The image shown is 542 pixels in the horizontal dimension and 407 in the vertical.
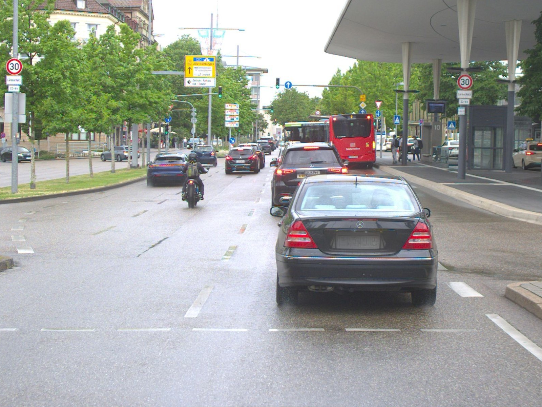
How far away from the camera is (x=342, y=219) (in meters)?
11.1

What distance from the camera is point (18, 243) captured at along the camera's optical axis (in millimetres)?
20417

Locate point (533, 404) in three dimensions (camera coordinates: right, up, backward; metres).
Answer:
(1.66, -1.27, -7.39)

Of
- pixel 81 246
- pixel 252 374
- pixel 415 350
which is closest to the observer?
pixel 252 374

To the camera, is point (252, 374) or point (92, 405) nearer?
point (92, 405)

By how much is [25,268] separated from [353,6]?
42.8 metres

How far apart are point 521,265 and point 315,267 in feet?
19.2

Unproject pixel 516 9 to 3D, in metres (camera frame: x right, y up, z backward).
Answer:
(10.88, 8.52, -51.51)

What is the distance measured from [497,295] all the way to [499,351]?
3843mm

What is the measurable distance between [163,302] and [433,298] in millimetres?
2884

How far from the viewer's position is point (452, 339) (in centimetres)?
1009

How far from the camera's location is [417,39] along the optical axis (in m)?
66.9

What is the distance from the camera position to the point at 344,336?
10186 millimetres

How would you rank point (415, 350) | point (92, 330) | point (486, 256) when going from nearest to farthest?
point (415, 350) < point (92, 330) < point (486, 256)

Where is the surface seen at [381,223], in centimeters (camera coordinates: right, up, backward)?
(106, -19, -1109)

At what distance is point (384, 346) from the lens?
9.64 m

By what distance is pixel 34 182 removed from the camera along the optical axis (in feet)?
156

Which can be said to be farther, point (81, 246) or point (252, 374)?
point (81, 246)

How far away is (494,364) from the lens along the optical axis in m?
8.81

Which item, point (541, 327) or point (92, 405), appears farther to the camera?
point (541, 327)

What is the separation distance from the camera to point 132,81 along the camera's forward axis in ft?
204

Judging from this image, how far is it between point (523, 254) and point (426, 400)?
10.4 meters

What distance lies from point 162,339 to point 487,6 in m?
42.2
